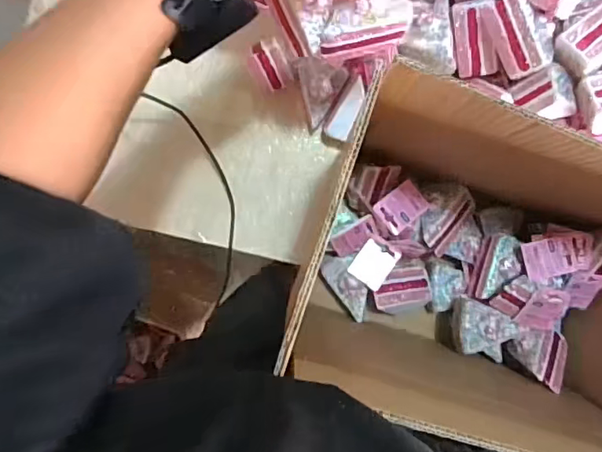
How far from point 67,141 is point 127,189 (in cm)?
43.9

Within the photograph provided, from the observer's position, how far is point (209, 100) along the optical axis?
0.75m

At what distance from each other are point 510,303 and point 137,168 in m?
0.53

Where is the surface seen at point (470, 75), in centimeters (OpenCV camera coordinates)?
(22.3, -19.8, 66.6)

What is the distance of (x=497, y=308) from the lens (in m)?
0.63

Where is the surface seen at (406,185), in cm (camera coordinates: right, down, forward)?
(13.5, -5.2, 65.5)

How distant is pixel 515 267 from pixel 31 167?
1.700 ft

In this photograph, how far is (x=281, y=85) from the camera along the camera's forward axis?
2.400 feet

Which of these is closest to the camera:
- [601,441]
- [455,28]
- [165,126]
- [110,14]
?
[110,14]

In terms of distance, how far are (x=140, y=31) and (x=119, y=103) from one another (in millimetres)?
48

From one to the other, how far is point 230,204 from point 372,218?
206mm

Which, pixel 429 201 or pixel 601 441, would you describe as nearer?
pixel 601 441

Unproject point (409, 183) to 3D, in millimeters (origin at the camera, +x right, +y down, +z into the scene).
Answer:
(138, -54, 656)

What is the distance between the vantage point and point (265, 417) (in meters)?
0.27

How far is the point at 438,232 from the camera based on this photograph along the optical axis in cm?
67.2

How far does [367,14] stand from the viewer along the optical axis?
0.47m

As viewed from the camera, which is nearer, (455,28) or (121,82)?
(121,82)

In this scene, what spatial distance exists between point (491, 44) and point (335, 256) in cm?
33.3

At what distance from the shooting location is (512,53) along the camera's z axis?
1.963ft

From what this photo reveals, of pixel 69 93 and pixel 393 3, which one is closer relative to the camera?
pixel 69 93

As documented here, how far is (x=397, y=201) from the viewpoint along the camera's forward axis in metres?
0.65

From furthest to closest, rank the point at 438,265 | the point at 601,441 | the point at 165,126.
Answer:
the point at 165,126, the point at 438,265, the point at 601,441

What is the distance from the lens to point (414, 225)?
65.5 centimetres
